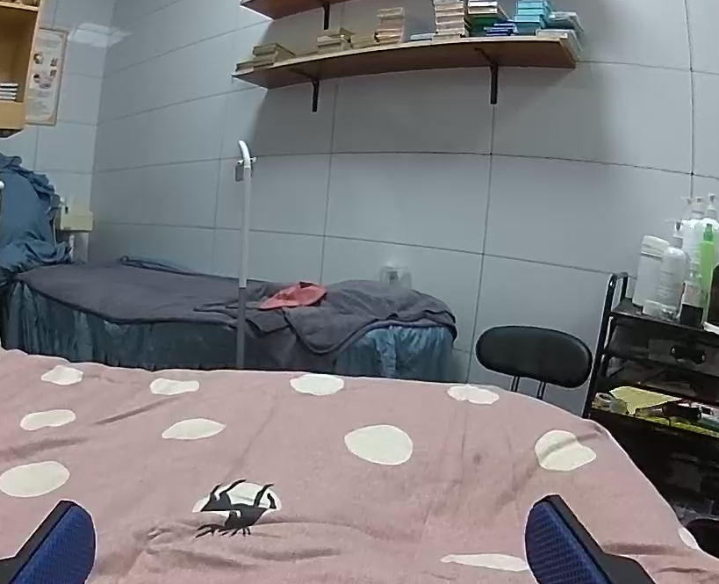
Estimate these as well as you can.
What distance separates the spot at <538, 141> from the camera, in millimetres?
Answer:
Its depth is about 1462 mm.
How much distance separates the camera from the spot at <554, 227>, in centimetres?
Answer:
It's 145 cm away.
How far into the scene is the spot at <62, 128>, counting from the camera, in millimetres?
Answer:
Around 2658 mm.
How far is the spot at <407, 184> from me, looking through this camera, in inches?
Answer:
The camera is 67 in from the spot at <407, 184>.
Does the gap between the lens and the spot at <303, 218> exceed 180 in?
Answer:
no
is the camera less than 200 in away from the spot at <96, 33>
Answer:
yes
